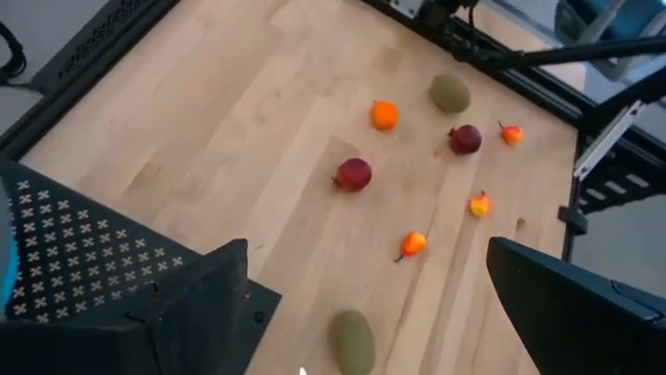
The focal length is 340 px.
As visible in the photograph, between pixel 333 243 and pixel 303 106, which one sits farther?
pixel 303 106

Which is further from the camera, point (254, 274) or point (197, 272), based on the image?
point (254, 274)

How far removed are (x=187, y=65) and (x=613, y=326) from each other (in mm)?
532

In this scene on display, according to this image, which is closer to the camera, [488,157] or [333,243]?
[333,243]

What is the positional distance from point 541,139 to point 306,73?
0.448m

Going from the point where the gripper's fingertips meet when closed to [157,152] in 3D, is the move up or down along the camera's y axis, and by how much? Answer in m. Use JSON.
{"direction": "up", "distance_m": 0.068}

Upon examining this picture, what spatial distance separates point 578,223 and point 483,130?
223mm

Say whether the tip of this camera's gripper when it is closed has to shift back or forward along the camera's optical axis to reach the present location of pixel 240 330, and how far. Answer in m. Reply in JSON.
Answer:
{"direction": "forward", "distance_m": 0.153}

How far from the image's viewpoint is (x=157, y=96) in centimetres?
45.0

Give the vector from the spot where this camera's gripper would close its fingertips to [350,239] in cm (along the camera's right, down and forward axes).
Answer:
(0.9, 4.6, 34.6)

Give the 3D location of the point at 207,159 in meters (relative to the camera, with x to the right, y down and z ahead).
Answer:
(-0.167, -0.041, 0.439)

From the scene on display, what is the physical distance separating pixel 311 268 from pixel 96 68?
377 mm

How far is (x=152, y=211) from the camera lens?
1.311 ft

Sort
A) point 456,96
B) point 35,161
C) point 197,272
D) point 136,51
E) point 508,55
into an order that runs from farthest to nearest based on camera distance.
point 508,55 → point 456,96 → point 136,51 → point 35,161 → point 197,272

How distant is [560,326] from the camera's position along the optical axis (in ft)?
0.251

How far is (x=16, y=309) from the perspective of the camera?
22.8 centimetres

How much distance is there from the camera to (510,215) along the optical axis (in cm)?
54.4

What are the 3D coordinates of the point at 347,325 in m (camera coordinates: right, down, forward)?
(0.013, 0.154, 0.385)

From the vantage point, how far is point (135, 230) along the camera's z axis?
265mm

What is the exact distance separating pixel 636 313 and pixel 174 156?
1.497 feet

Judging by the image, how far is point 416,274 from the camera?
464 millimetres

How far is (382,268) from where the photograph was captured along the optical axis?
454mm

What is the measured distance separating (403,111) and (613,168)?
49.2cm

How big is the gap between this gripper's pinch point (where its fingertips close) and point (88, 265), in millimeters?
241

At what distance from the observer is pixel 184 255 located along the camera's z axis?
0.270 m

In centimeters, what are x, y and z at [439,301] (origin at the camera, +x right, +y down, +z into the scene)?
(14.2, 15.1, 46.0)

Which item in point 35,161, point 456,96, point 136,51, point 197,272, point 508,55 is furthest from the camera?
point 508,55
